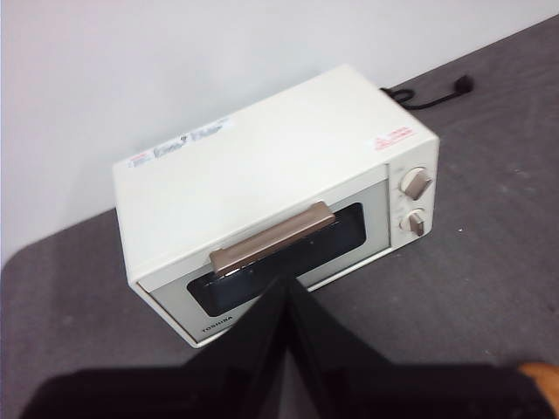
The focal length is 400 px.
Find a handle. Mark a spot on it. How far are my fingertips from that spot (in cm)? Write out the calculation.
Where the fingertips would meet: at (289, 305), depth ≈ 12.3 cm
Handle: at (228, 259), depth ≈ 39.9 cm
Forward = object depth − fingertip depth = 39.9 − 12.3 = 27.6 cm
Right of the fingertips ≈ -5.9 cm
Down from the fingertips ≈ 2.1 cm
Distance = √(forward² + right² + down²) = √(27.6² + (-5.9)² + 2.1²) = 28.3 cm
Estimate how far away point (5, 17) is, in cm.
53.7
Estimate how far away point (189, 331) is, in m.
0.496
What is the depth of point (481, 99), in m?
0.755
